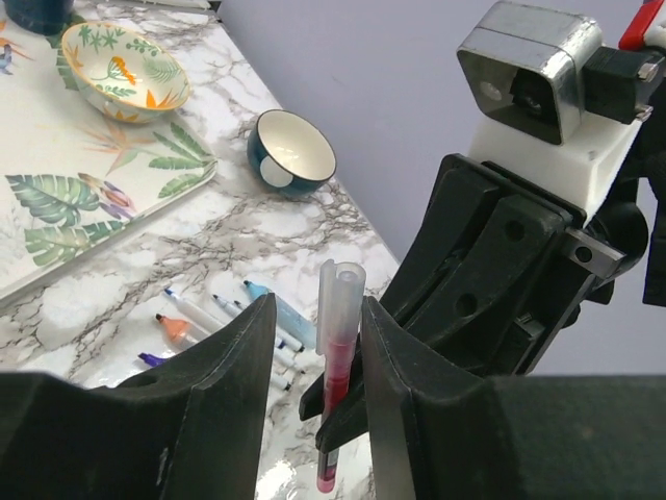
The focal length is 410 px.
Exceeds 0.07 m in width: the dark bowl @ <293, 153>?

Yes

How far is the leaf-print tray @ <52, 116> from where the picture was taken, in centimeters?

39.7 cm

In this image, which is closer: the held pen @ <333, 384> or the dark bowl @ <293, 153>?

The held pen

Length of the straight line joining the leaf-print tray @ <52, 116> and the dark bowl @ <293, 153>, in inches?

10.4 in

